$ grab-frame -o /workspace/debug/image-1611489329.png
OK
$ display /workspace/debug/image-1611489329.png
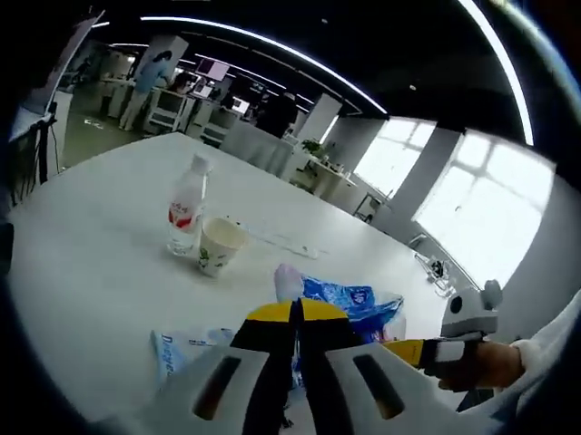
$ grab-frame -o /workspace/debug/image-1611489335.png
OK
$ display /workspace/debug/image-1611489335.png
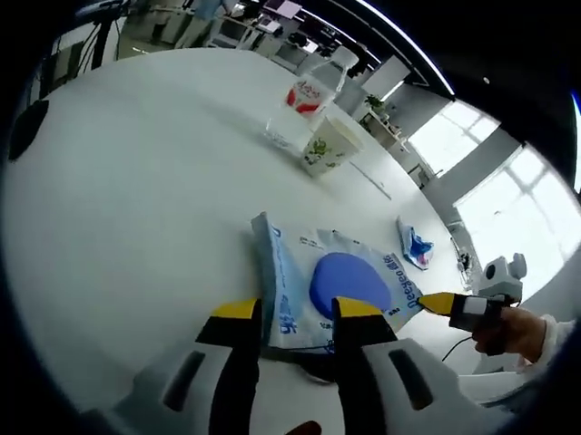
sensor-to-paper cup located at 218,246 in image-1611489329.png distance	26 centimetres
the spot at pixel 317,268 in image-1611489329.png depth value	49 centimetres
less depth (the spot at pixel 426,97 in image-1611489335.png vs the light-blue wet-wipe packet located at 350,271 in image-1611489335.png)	The light-blue wet-wipe packet located at 350,271 in image-1611489335.png
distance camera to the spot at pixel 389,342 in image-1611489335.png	6 centimetres
